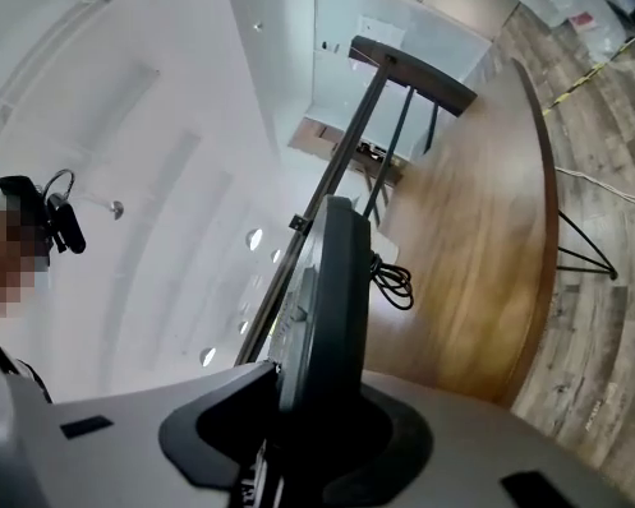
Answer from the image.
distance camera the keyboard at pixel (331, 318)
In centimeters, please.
7.2 cm
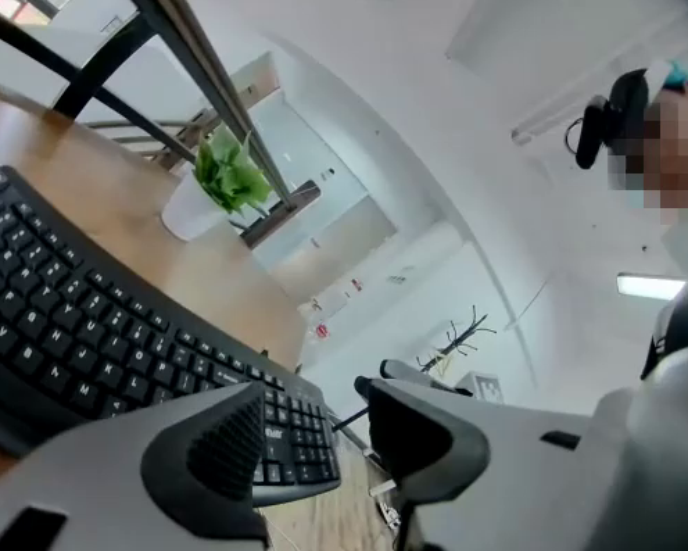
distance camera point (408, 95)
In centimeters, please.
169.4 cm
